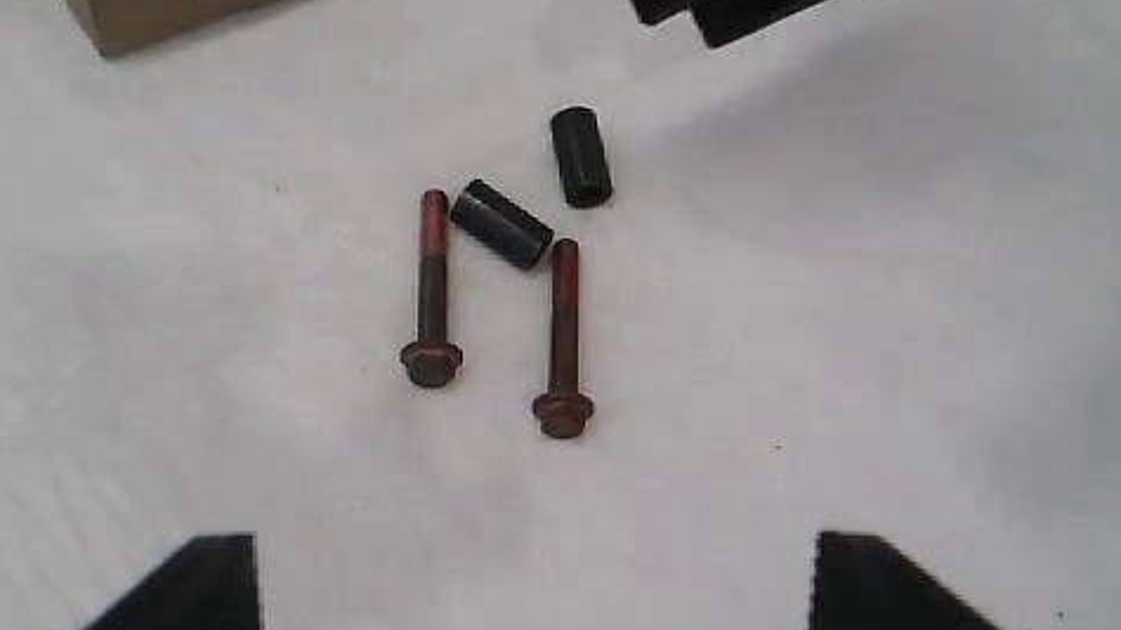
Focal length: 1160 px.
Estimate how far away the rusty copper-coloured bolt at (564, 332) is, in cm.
39.6
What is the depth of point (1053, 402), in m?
0.413
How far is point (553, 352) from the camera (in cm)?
37.4
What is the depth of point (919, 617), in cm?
9.6
